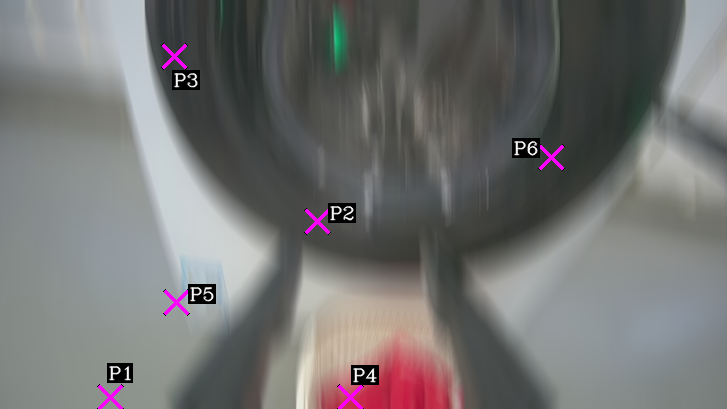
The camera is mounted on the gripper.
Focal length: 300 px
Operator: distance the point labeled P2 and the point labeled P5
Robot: 39.3 cm
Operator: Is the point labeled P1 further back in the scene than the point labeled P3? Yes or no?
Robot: yes
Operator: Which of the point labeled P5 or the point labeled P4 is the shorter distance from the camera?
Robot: the point labeled P4
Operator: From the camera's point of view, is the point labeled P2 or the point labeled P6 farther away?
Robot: the point labeled P2
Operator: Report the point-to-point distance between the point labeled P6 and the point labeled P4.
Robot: 38.1 cm
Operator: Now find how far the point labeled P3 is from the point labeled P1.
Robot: 48.2 cm
